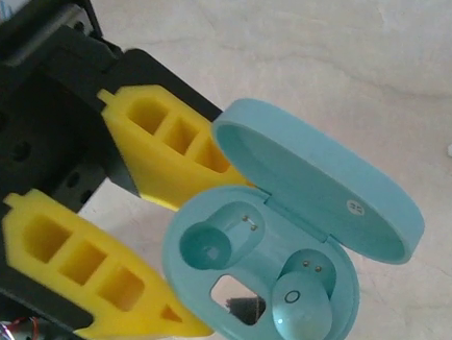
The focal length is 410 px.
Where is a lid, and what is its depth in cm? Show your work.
Pixel: (328, 180)
Endpoints: (216, 119), (417, 241)
Apparent size = sqrt((417 - 216)**2 + (241 - 119)**2) = 235 px
Actual size ~ 5.6 cm
Depth = focal length * actual size / apparent size = 410 * 5.6 / 235 = 9.8 cm
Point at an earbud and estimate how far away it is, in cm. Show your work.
Pixel: (300, 302)
Endpoints: (273, 315), (329, 302)
Apparent size = sqrt((329 - 273)**2 + (315 - 302)**2) = 57 px
Actual size ~ 1.4 cm
Depth = focal length * actual size / apparent size = 410 * 1.4 / 57 = 10.1 cm
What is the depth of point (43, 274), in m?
0.10
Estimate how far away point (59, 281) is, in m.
0.10
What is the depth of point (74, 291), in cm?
10.6
